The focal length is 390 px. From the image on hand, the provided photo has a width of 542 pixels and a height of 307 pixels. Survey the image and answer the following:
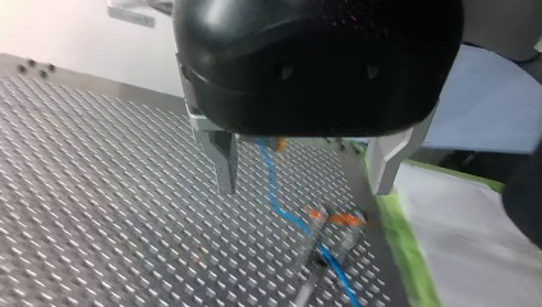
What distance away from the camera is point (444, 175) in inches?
29.01

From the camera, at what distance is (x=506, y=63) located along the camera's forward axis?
3.460 ft

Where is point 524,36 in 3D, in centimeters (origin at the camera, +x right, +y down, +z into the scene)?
(66.0, -34.2, 102.8)

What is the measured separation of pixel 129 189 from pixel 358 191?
1.070 feet

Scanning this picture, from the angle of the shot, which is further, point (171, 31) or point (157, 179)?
point (171, 31)

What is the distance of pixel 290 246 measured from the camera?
44.4 centimetres

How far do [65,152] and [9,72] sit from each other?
8.83 inches

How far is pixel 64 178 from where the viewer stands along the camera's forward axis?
1.408 feet

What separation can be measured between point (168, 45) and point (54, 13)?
288 mm

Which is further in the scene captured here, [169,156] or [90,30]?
[90,30]

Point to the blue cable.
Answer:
(271, 186)

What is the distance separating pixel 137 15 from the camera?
1.015m

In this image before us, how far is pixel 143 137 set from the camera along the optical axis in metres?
0.542

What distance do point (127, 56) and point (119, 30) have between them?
7.2 centimetres

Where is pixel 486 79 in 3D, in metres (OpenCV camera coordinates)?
(0.520, -0.211, 0.962)

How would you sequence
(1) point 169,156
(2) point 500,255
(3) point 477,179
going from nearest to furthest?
(1) point 169,156 < (2) point 500,255 < (3) point 477,179

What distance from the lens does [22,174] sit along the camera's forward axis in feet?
1.364

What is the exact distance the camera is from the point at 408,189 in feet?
2.116
